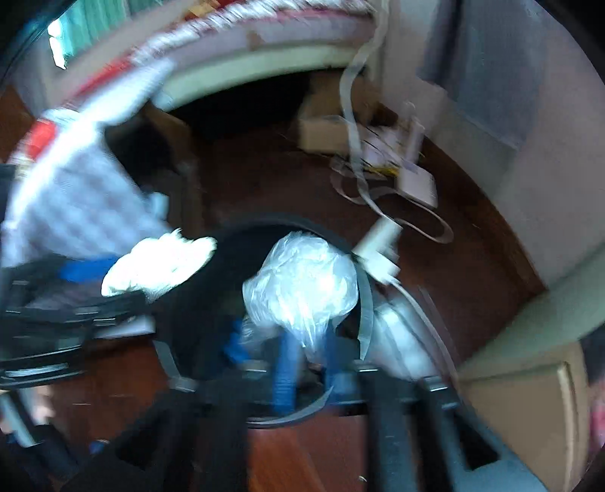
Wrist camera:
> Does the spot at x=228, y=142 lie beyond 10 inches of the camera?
Yes.
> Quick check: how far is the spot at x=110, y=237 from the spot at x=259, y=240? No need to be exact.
8 inches or so.
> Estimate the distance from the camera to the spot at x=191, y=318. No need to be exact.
It's 11 inches away.
